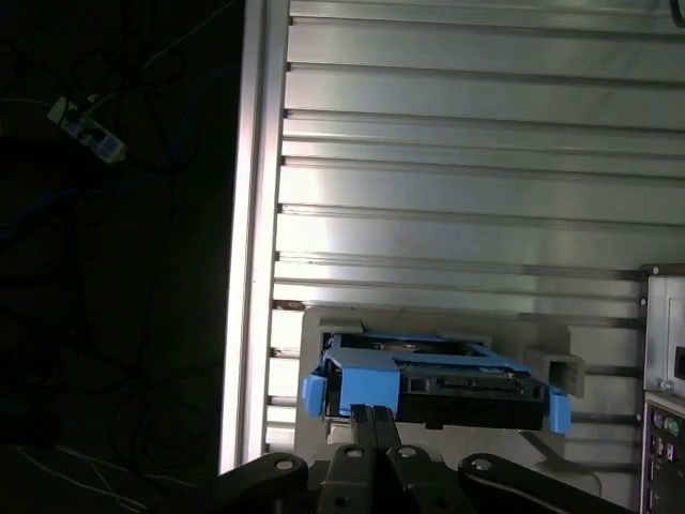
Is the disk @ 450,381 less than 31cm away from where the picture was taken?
yes

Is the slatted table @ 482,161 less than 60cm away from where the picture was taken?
yes

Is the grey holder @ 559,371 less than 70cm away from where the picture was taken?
yes

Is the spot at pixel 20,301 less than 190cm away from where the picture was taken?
yes

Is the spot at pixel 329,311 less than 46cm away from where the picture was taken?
yes

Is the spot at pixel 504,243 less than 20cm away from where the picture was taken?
no

